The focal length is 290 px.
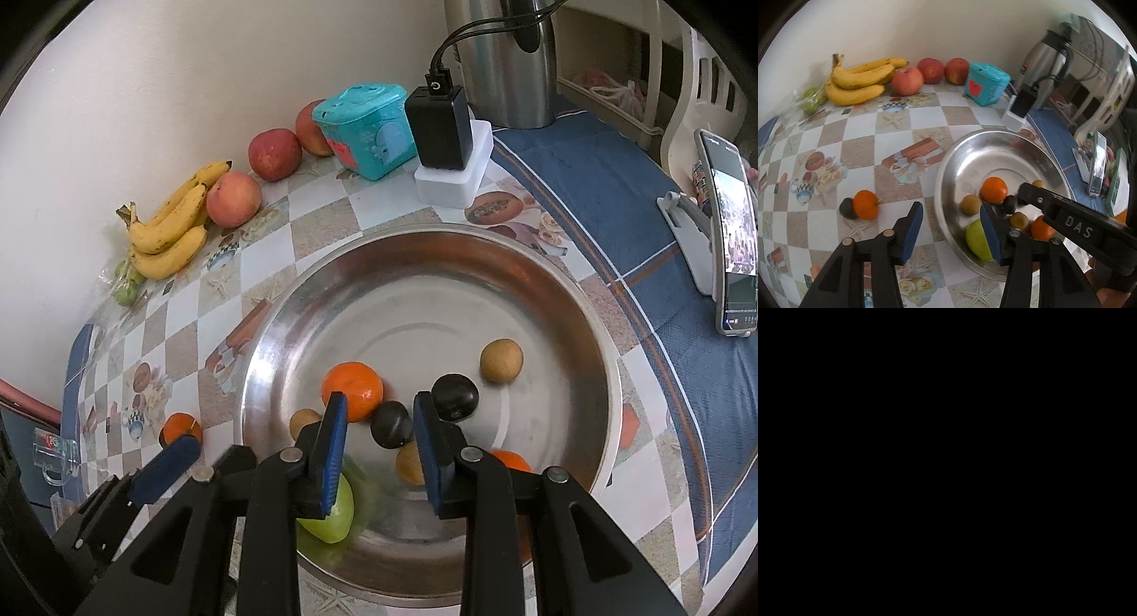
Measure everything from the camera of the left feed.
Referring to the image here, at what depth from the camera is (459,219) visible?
22.2 centimetres

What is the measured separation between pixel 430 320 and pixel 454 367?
3.6 cm

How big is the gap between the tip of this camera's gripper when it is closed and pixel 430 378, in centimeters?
5.8

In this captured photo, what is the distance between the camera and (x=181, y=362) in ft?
0.847

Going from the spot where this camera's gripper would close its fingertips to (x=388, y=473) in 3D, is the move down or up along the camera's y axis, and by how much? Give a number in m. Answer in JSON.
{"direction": "down", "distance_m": 0.054}

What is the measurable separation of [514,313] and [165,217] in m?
0.439

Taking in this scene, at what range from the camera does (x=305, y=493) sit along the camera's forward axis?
66 millimetres

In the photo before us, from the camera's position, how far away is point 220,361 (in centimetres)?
23.9

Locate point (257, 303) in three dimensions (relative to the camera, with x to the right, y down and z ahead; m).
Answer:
(-0.110, -0.021, 0.251)

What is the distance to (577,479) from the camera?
0.354 feet

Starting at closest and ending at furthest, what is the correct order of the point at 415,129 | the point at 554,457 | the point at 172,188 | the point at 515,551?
the point at 515,551 < the point at 554,457 < the point at 415,129 < the point at 172,188

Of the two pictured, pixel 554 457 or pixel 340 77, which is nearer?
pixel 554 457

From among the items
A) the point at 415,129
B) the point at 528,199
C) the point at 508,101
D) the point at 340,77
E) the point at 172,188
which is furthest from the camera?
the point at 172,188

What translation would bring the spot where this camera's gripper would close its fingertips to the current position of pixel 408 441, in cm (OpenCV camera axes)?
(1.5, 2.7, 2.2)

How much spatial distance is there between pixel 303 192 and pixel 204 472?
1.021 feet

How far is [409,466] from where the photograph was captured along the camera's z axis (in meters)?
0.138

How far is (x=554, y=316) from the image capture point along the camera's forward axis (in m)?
0.150

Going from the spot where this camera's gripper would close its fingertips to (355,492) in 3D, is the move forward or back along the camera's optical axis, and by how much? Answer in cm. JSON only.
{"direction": "forward", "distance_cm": 3.1}

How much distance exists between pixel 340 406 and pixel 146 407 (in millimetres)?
309

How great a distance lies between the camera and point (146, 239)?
296 millimetres

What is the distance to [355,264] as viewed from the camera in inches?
7.94

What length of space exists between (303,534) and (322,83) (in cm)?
49.7

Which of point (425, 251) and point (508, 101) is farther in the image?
point (508, 101)

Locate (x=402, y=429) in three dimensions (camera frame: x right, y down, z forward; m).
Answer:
(0.013, 0.055, 0.149)

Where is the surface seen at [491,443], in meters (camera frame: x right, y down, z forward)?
(0.065, 0.068, 0.150)

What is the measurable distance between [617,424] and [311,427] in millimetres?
143

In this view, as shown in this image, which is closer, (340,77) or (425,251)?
(425,251)
